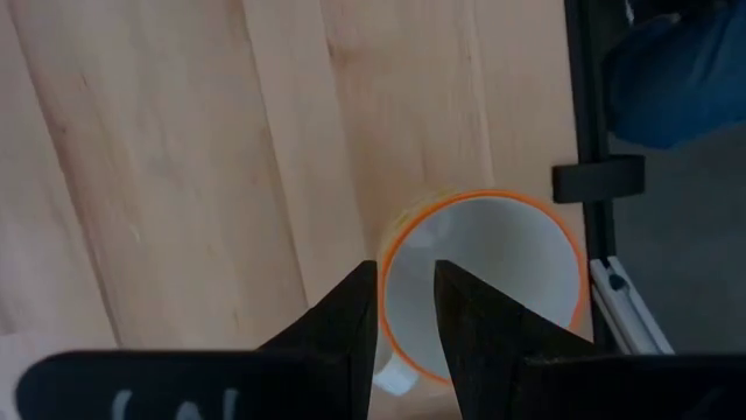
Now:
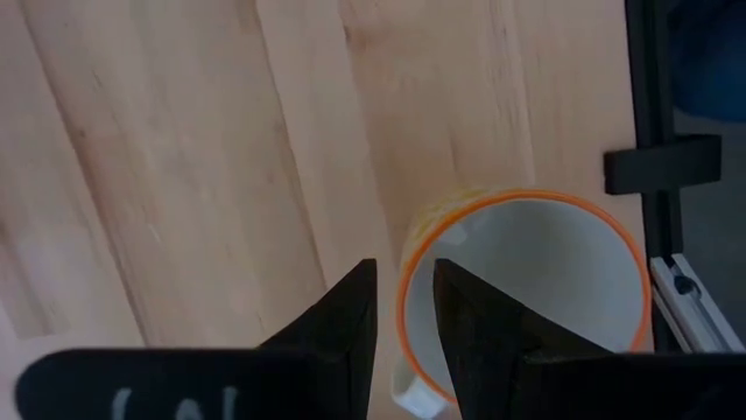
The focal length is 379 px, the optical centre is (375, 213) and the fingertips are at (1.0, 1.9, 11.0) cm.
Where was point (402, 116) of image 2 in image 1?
[378, 126]
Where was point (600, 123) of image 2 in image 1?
[549, 140]
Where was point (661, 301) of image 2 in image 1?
[598, 296]
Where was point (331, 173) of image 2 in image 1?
[311, 176]
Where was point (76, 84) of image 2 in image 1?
[61, 81]
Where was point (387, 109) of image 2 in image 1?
[364, 119]
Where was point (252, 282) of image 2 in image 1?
[231, 282]
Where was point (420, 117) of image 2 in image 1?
[393, 127]
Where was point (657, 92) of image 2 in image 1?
[595, 118]
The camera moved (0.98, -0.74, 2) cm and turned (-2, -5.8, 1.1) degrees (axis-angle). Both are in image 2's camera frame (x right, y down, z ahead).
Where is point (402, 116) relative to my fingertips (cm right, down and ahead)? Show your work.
In image 1: (378, 126)
Lens distortion: small
Without the rotation = (378, 126) rotated by (2, 5.8, -1.1) degrees = (415, 111)
Shift in x = 415 - 402 = 13 px
Pixels from centre = 415 - 375 = 40 px
Depth = (focal length * move right - pixels from centre * move ahead) / shift = (379 * 0.98 - 40 * 2) / 13 = (371.42 - 80) / 13 = 291.42 / 13 = 22.4 cm
Right of the camera = (x - centre x) * depth / focal length = (402 - 375) * 22.4 / 379 = 1.6 cm
Down from the camera = (y - centre y) * depth / focal length = (116 - 213) * 22.4 / 379 = -5.7 cm
Offset = (right, down, depth) - fingertips = (1.6, -5.7, 22.4) - (1.0, 1.9, 11.0) = (0.6, -7.6, 11.4) cm
Would closing now pinch that exact spot? no
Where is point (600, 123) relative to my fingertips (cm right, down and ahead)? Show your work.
In image 1: (549, 140)
Lens distortion: small
Without the rotation = (549, 140) rotated by (2, 5.8, -1.1) degrees = (598, 118)
Shift in y = 118 - 123 = -5 px, too small to triangulate
Depth ≈ 21.6 cm
Right of the camera ≈ 13.0 cm
Down from the camera ≈ -5.2 cm
Offset = (right, down, depth) - fingertips = (13.0, -5.2, 21.6) - (1.0, 1.9, 11.0) = (12.0, -7.1, 10.6) cm
Would closing now pinch that exact spot? no
